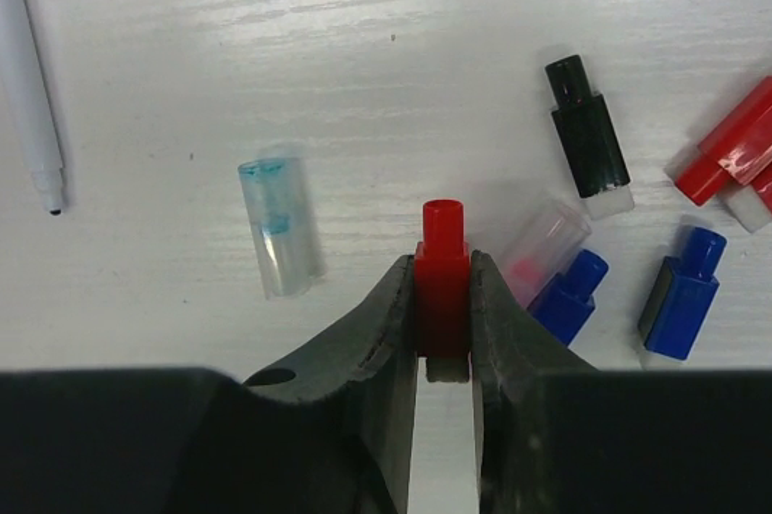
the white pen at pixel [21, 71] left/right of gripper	left
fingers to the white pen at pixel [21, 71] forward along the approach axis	1.8 inches
